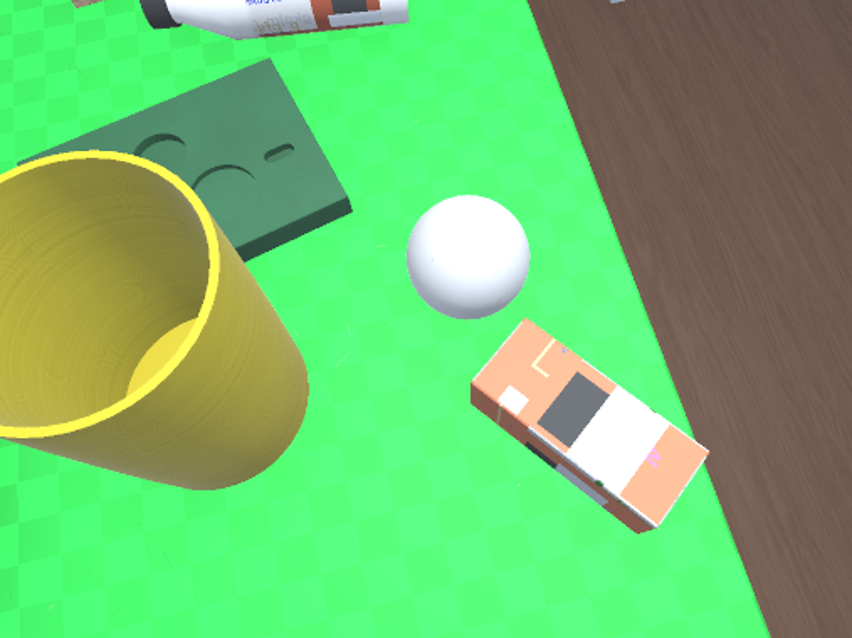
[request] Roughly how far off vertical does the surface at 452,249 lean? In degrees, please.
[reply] 67 deg
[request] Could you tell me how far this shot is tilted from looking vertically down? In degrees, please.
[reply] 22 deg
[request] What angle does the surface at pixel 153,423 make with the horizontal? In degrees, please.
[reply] 90 deg
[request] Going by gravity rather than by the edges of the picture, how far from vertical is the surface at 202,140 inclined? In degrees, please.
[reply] 90 deg
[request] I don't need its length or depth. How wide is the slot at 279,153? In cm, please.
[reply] 0.8 centimeters
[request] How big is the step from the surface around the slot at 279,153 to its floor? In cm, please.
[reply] 0.4 centimeters
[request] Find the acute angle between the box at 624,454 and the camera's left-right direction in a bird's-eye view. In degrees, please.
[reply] 40 deg
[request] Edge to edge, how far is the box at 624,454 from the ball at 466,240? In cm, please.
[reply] 1.2 centimeters
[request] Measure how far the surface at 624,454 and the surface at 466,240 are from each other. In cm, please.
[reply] 10.8 centimeters
